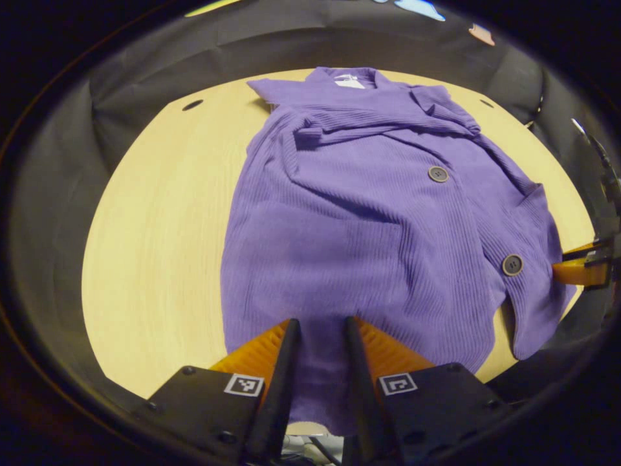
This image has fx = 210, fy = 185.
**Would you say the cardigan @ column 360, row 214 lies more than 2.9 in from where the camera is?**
Yes

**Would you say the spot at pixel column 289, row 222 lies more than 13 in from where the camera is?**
No

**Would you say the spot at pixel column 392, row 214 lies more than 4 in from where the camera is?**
Yes

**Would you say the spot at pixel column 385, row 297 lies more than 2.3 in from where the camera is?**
Yes

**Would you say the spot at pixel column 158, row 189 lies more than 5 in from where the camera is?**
Yes

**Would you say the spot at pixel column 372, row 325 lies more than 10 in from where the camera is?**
No

